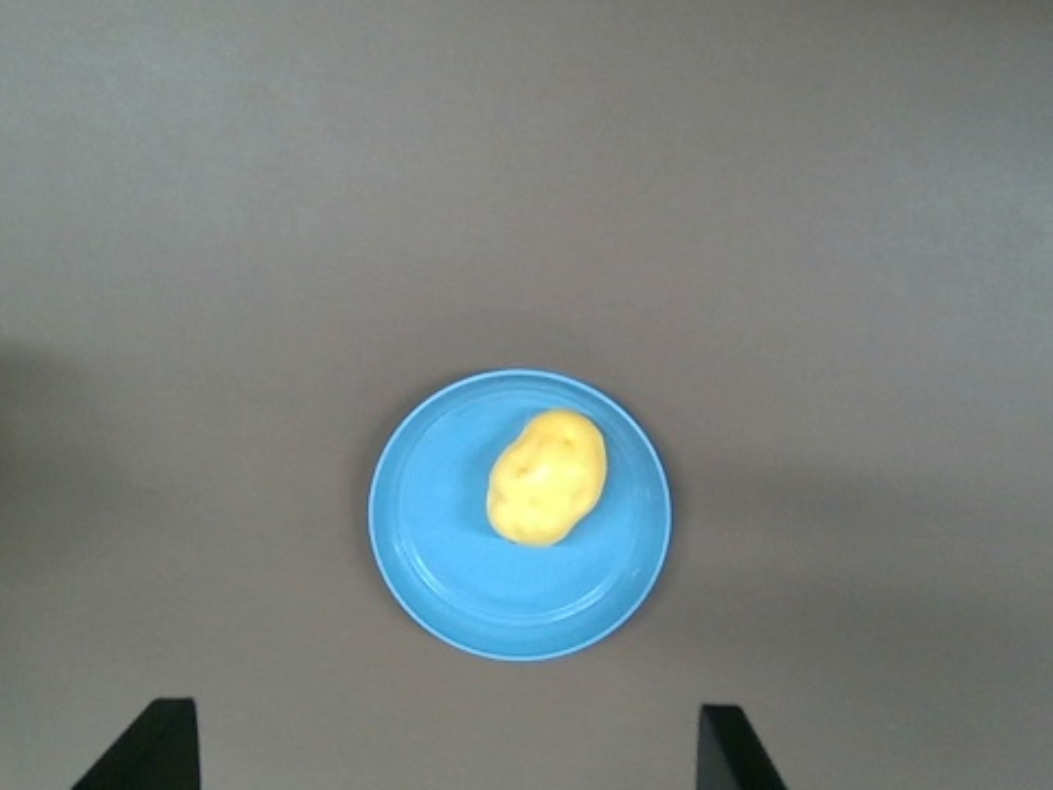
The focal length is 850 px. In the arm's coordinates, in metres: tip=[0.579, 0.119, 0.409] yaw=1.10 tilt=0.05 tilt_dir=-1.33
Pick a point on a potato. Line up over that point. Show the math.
Potato: pixel (547, 472)
Spot straight below the gripper: (513, 411)
Offset right in the picture ~ 0.022 m
Offset up in the picture ~ -0.032 m
Picture right, in the arm's axes = (cos(yaw), sin(yaw)) = (cos(1.10), sin(1.10)) = (0.454, 0.891)
Picture up, in the arm's axes = (-sin(yaw), cos(yaw)) = (-0.891, 0.454)
Move = offset right * picture right + offset up * picture up = 0.022 * (0.454, 0.891) + (-0.032) * (-0.891, 0.454) = (0.039, 0.005) m
Target = tip + move = (0.579, 0.119) + (0.039, 0.005) = (0.618, 0.124) m
Length of the move = sqrt(0.039**2 + 0.005**2) = 0.039 m
Lined up before moving (within 0.02 m)? 0.039 >= 0.02, so no
